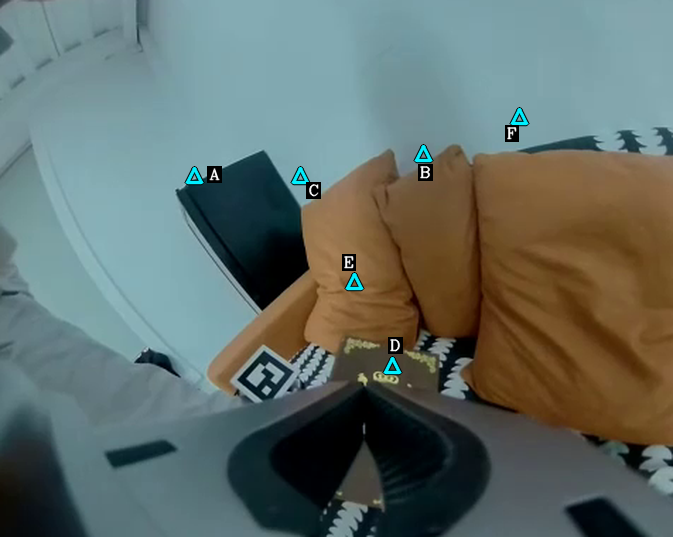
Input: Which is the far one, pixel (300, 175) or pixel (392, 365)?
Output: pixel (300, 175)
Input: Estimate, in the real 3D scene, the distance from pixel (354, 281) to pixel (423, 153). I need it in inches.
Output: 13.4 inches
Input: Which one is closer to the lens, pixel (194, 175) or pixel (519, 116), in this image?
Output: pixel (519, 116)
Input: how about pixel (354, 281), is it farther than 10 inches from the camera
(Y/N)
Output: Y
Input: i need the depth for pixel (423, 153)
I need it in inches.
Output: 16.6 inches
